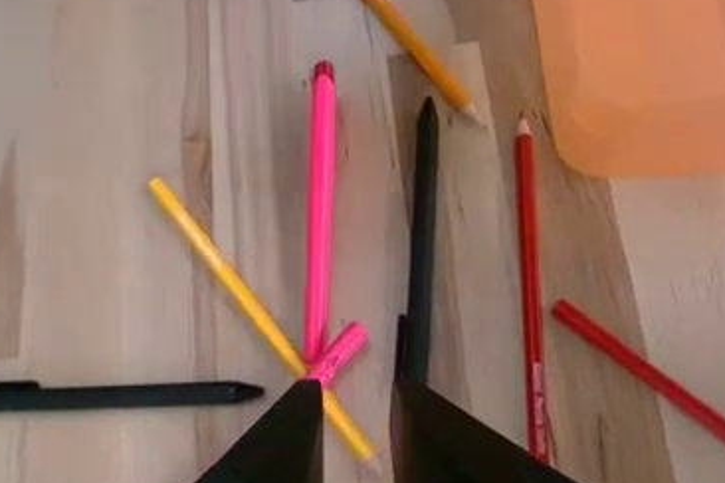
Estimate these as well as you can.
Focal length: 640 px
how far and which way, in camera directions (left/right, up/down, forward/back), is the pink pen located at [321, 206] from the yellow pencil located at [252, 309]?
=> Right: 3 centimetres, then up: 5 centimetres, then forward: 0 centimetres.
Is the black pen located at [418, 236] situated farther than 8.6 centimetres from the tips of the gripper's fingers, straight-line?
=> Yes.
